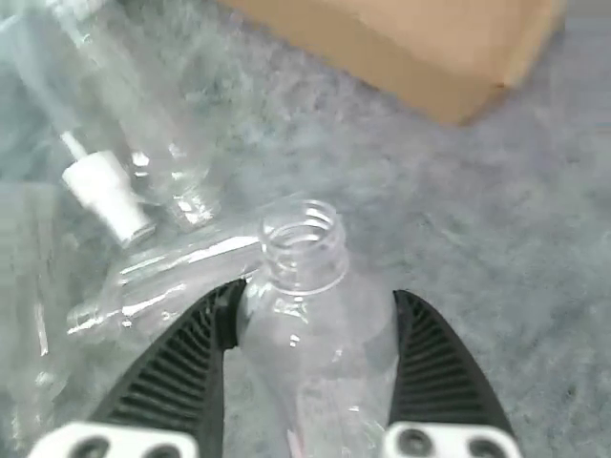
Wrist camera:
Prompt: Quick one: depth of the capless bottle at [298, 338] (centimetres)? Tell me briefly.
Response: About 11.9 centimeters.

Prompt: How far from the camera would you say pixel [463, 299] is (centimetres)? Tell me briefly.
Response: Looks like 21.1 centimeters.

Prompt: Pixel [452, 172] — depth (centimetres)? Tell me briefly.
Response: Its depth is about 21.1 centimeters.

